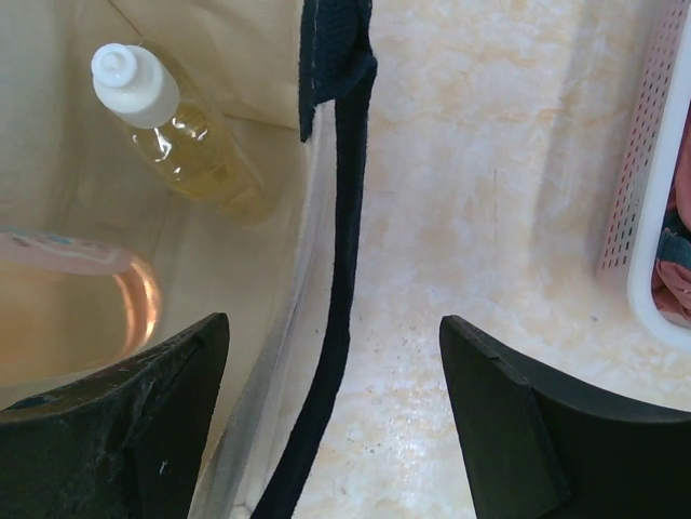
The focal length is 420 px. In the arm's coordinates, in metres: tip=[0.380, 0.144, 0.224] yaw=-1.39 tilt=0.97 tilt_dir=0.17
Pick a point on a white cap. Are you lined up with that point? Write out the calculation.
White cap: at (135, 87)
Spot straight below the gripper: (334, 311)
Gap right in the image ~ -0.083 m
Gap up in the image ~ 0.093 m
Image right, in the arm's axes = (cos(yaw), sin(yaw)) = (cos(-1.39), sin(-1.39)) = (0.180, -0.984)
Image up, in the arm's axes = (-sin(yaw), cos(yaw)) = (0.984, 0.180)
Move = gap right * image right + gap up * image up = -0.083 * (0.180, -0.984) + 0.093 * (0.984, 0.180) = (0.077, 0.098) m
New position = tip + move = (0.380, 0.144) + (0.077, 0.098) = (0.457, 0.242) m
Distance to move = sqrt(0.077**2 + 0.098**2) = 0.125 m
Lined up (within 0.02 m)? 0.125 >= 0.02, so no
